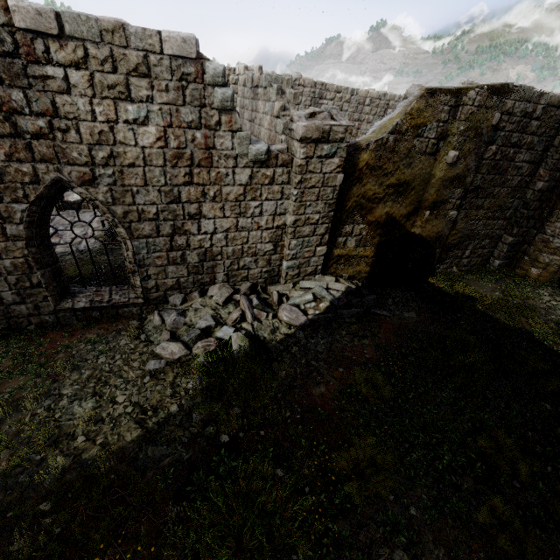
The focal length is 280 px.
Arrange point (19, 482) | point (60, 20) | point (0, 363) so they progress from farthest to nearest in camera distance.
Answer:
1. point (0, 363)
2. point (60, 20)
3. point (19, 482)

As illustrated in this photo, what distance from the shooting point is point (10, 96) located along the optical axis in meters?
4.95

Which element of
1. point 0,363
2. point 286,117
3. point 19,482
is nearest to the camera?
point 19,482

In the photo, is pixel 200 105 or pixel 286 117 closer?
pixel 200 105

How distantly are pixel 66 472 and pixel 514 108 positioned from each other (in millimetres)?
13816

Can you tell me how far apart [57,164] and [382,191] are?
8011mm

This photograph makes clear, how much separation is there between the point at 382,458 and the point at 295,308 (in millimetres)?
4153

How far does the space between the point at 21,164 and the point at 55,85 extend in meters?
1.68

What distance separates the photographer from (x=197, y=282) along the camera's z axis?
812 centimetres

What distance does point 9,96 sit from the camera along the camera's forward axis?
4938 millimetres

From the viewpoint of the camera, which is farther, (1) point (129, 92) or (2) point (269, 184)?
(2) point (269, 184)

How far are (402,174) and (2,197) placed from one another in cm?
970

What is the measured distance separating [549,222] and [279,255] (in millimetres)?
10582

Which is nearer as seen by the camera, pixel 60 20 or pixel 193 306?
pixel 60 20

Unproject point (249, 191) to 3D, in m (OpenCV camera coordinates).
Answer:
(-0.77, -2.26, 7.13)

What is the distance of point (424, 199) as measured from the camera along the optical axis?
9.01 m

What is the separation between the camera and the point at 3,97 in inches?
194

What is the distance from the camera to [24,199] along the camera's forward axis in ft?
19.0

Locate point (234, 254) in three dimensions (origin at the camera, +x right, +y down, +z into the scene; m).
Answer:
(-1.31, -0.74, 7.99)

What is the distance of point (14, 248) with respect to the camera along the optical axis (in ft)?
20.3

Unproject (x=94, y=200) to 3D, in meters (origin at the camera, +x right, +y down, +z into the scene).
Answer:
(-4.11, -1.75, 6.19)

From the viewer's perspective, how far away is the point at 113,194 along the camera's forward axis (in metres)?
6.26

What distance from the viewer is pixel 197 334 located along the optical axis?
6.71m
